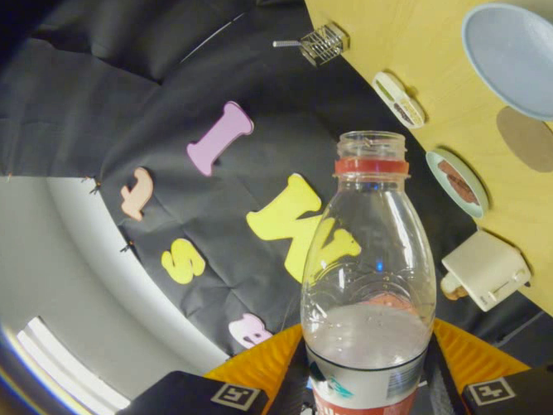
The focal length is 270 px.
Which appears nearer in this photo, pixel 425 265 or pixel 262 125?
pixel 425 265

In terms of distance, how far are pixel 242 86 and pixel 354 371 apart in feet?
3.076

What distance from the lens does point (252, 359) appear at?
0.101 m

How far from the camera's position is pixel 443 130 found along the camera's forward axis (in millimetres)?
405

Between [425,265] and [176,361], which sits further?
[176,361]

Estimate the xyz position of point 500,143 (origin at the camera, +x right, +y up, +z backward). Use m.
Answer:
(0.303, 0.108, -0.265)

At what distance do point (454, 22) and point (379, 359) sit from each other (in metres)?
0.338

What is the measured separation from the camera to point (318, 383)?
3.88 inches

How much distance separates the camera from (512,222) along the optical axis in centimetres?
37.7

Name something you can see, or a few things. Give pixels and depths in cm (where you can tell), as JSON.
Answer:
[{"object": "coaster", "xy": [528, 139], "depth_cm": 19.8}, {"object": "cup", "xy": [537, 58]}, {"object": "uncapped bottle", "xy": [368, 293], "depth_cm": 9.0}]

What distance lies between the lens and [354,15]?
0.325 metres

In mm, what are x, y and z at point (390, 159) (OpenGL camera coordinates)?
(42, 21, -92)

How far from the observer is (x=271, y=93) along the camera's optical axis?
80.5cm

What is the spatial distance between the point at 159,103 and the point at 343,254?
1.114 meters

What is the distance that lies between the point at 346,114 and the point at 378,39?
417 mm

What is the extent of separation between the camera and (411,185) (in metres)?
0.717

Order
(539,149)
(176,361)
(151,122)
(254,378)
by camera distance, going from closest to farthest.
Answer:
(254,378), (539,149), (151,122), (176,361)

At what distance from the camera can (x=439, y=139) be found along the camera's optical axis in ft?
1.475
